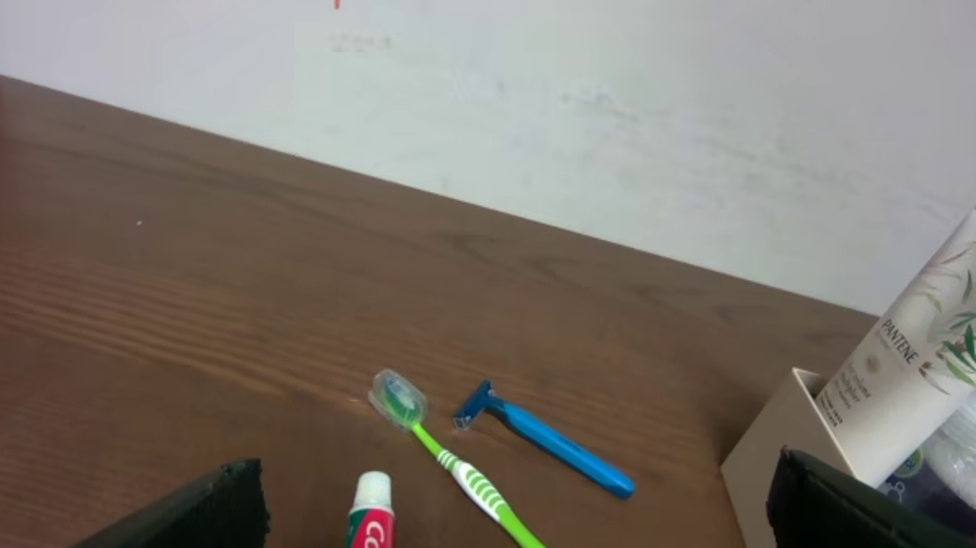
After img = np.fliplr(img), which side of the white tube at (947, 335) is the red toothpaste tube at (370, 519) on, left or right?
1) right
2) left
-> 1
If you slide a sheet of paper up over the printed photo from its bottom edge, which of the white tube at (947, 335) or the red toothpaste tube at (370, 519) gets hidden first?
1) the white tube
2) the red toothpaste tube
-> 2
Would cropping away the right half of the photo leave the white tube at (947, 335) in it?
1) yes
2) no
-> 2
